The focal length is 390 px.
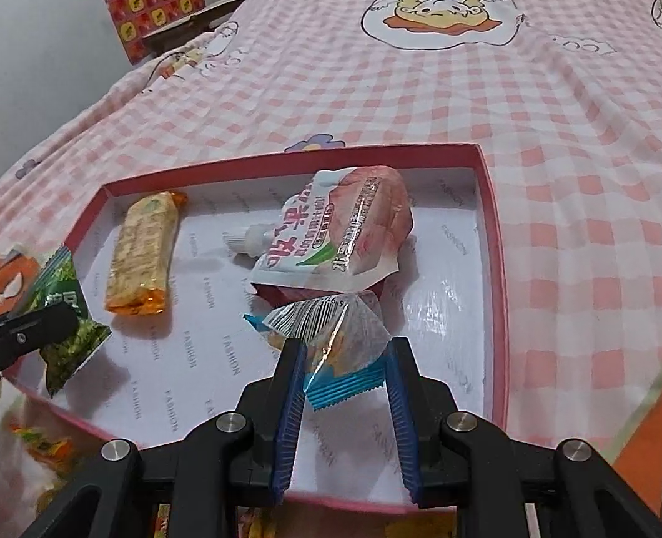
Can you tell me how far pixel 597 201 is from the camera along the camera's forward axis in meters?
0.17

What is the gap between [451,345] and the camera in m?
0.16

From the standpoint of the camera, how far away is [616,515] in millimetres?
45

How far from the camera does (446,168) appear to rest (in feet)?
0.65

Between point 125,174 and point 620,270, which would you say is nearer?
point 620,270

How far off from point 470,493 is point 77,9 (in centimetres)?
218.7

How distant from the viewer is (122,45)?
5.210 ft

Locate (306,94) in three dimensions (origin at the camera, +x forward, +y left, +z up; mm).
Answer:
(382, 27, 187)

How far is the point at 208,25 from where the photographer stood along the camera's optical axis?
177.6 centimetres

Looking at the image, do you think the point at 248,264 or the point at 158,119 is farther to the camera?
the point at 158,119

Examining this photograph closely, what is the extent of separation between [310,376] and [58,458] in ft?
0.49

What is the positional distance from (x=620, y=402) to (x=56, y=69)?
2.06m

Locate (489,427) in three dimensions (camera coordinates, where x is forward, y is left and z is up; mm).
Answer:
(75, -35, -36)

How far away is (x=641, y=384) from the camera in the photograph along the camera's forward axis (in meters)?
0.12

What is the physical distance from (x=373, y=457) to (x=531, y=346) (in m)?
0.08

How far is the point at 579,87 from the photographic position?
262 mm

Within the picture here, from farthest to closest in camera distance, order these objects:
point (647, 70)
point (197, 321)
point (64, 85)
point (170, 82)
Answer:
1. point (64, 85)
2. point (170, 82)
3. point (647, 70)
4. point (197, 321)

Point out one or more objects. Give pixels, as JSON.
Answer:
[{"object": "clear-wrapped snack", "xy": [342, 331]}]
